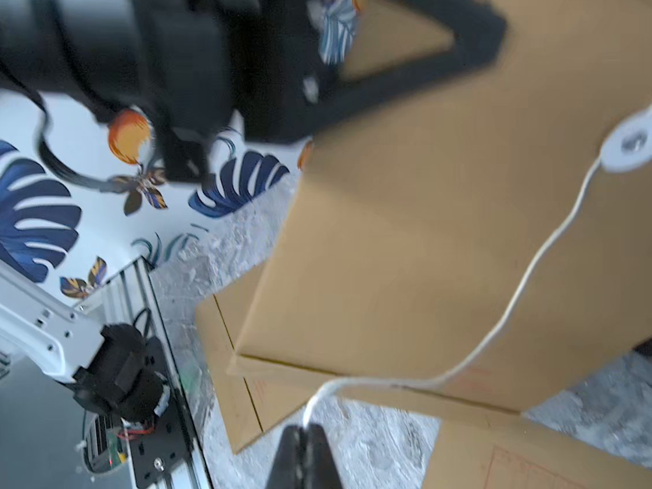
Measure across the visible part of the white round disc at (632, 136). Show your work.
Real size ≈ 2.0 cm
Opposite edges: (622, 121), (648, 161)
Apparent size = sqrt((648 - 622)^2 + (161 - 121)^2) = 48 px
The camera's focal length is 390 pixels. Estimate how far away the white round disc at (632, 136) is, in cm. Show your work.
Distance = focal length * real size / apparent size = 390 * 2.0 / 48 = 16.2 cm
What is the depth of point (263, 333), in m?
0.250
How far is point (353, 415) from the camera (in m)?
0.443
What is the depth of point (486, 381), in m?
0.305
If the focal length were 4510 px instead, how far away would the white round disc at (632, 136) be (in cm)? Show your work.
Distance = focal length * real size / apparent size = 4510 * 2.0 / 48 = 187.9 cm
